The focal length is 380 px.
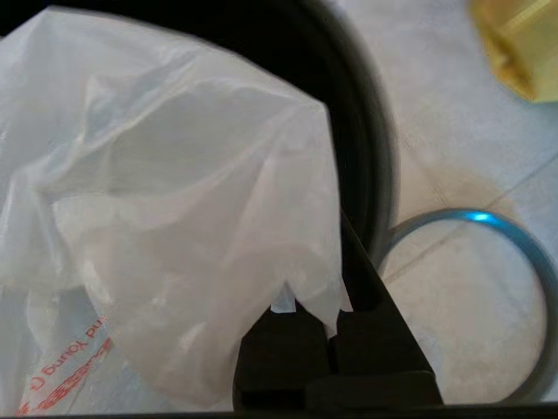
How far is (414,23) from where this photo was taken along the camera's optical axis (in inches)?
20.09

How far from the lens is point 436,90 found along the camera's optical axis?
50.3 cm

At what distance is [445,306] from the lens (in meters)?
0.470

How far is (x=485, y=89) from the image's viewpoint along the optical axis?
51.4cm

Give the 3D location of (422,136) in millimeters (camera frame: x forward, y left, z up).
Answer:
(492, -182, 93)

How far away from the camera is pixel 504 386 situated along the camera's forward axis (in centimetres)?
46.9

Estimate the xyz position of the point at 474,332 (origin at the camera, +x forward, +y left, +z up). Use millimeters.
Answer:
(471, -239, -152)

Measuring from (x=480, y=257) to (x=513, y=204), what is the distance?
0.085 meters

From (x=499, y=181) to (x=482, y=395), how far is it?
0.877 ft

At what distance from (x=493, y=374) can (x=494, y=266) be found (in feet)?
0.431

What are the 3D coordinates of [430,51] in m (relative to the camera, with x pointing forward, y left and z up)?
(0.509, -0.200, 0.208)

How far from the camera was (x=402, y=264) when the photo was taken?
468 millimetres

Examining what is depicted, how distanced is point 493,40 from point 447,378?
409 mm

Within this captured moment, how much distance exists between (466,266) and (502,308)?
0.070 m

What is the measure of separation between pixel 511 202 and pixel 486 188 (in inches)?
1.53

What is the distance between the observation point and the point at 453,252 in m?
0.480

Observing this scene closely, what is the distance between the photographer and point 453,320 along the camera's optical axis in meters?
0.469

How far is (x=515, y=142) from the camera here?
0.511 metres
